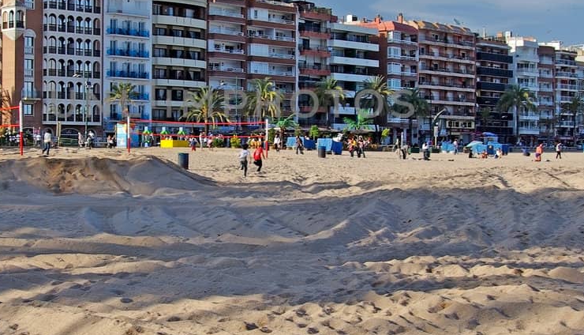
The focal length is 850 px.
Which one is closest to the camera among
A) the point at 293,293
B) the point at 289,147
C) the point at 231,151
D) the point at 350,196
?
the point at 293,293

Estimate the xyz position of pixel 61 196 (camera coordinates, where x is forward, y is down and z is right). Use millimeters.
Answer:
(25856, 897, -7112)

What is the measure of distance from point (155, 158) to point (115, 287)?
20.0 meters

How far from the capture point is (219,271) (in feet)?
42.0

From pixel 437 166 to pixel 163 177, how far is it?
2488 cm

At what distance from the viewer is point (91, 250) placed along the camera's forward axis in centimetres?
1458

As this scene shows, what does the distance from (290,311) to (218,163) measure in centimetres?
3488

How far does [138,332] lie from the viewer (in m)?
8.88

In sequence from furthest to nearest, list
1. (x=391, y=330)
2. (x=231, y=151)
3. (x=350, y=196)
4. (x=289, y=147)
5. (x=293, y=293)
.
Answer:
1. (x=289, y=147)
2. (x=231, y=151)
3. (x=350, y=196)
4. (x=293, y=293)
5. (x=391, y=330)

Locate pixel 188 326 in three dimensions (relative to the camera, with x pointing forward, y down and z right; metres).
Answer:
(9.34, 1.73, -1.14)

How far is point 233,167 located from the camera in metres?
42.0

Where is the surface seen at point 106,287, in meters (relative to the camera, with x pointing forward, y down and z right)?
(11.38, 1.61, -2.49)

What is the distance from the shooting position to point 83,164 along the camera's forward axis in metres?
29.5

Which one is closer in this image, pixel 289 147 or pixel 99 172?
pixel 99 172

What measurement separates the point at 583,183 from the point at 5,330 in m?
23.6

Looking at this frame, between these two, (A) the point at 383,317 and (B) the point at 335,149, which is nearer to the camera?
(A) the point at 383,317

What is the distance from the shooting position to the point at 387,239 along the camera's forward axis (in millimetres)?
17612

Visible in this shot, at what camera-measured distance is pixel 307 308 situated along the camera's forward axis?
33.9ft

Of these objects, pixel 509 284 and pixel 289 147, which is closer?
pixel 509 284

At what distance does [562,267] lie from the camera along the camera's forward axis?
47.9 feet

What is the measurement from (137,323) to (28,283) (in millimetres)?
2837

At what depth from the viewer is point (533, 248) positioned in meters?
17.1

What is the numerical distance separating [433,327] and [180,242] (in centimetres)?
747
